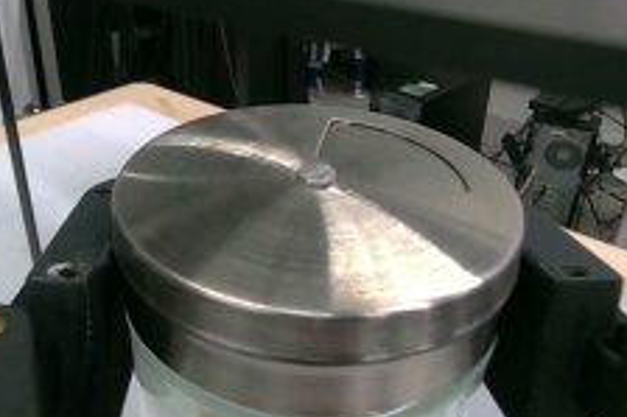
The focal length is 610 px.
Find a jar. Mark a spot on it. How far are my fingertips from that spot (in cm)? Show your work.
Where the fingertips would meet: pixel (285, 218), depth ≈ 11.2 cm
Jar: pixel (317, 225), depth ≈ 7.5 cm
Ahead = object depth - fingertip depth = 7.5 - 11.2 = -3.7 cm
Right of the fingertips ≈ 0.1 cm
Down from the fingertips ≈ -0.1 cm
Straight-line distance = √(ahead² + right² + down²) = √((-3.7)² + 0.1² + (-0.1)²) = 3.7 cm
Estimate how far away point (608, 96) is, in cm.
13.8
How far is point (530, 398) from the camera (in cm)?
7.8
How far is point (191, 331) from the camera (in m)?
0.068
